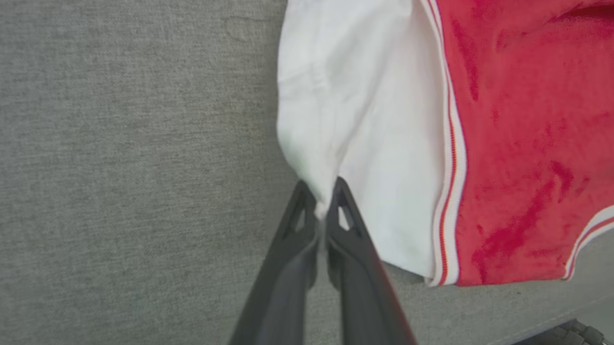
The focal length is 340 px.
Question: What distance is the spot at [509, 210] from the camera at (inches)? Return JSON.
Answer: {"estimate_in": 7.1}

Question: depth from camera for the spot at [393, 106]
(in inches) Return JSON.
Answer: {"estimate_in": 6.2}

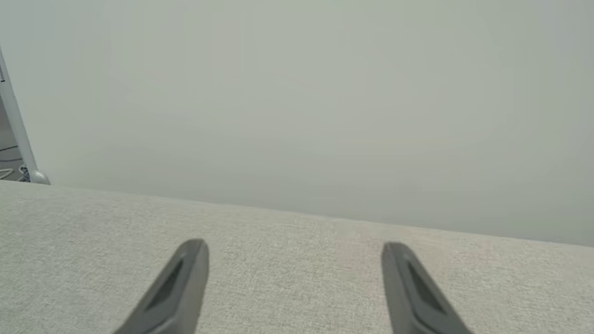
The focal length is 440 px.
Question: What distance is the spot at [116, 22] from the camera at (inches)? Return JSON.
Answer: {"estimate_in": 26.5}

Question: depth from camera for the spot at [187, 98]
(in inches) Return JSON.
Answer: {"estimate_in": 26.9}

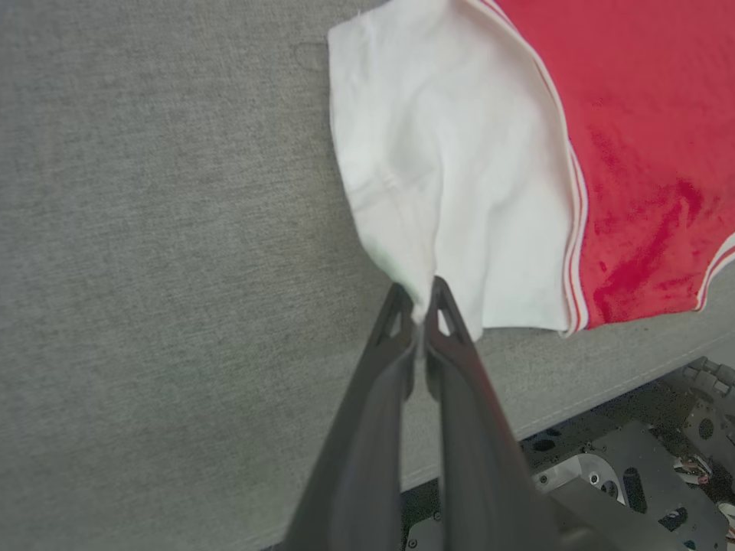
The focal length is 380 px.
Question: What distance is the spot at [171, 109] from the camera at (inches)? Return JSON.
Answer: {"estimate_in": 5.3}

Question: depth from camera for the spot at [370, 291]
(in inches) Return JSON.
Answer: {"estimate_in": 5.9}

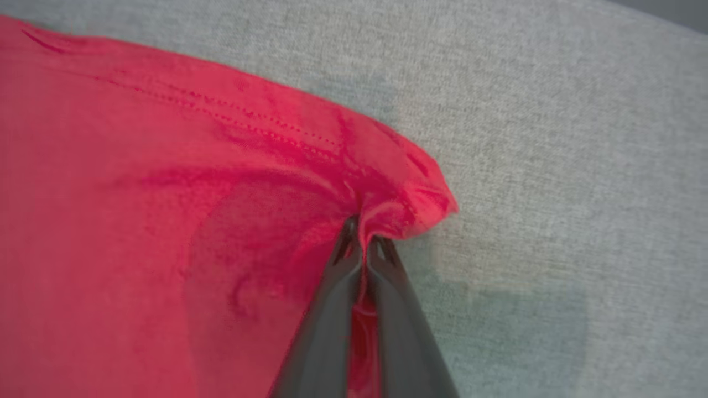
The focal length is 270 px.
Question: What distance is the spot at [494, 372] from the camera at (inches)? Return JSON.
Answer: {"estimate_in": 3.8}

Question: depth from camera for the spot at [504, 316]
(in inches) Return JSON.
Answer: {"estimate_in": 3.7}

